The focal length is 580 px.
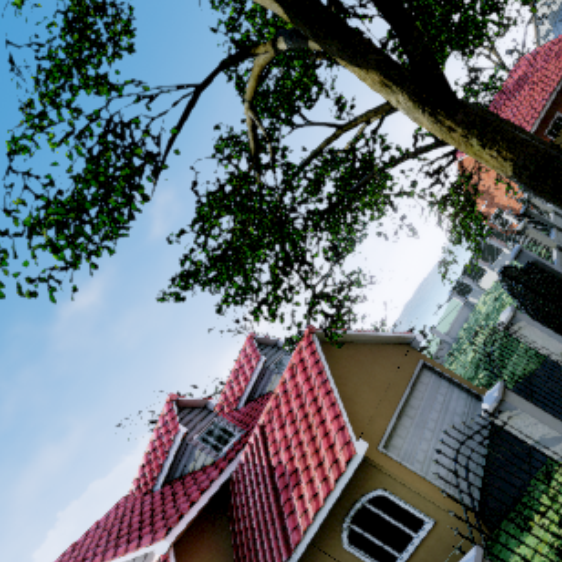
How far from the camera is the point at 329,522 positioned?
13.2 metres

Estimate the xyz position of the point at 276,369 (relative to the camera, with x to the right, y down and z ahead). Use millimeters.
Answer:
(-12, 3796, 24656)

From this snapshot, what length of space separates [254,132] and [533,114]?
26.6 meters

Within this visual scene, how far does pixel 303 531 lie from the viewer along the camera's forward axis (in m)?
12.8

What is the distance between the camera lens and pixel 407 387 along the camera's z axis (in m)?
15.3

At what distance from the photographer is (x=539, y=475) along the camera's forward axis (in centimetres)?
1088

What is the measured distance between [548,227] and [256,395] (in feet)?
45.2

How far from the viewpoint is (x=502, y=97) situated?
38444 mm

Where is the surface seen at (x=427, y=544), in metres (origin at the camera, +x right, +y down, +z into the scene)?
(3.29, 5.85, 12.25)

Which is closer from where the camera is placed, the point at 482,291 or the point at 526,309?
the point at 526,309

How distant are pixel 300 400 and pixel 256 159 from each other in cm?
613

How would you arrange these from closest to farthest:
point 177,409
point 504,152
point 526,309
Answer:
point 504,152 < point 526,309 < point 177,409

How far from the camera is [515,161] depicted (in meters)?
6.31

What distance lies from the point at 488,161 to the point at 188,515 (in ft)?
43.3

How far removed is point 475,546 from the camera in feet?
14.9

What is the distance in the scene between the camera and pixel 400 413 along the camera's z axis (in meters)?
14.4

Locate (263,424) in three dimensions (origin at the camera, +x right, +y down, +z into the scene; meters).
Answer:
(-0.38, 4.14, 16.69)

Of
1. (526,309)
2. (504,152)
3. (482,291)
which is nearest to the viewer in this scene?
(504,152)

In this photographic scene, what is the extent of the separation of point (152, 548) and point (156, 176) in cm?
1064

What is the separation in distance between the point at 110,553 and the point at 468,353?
2285 centimetres

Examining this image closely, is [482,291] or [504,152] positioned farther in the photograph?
[482,291]

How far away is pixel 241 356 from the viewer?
2566cm
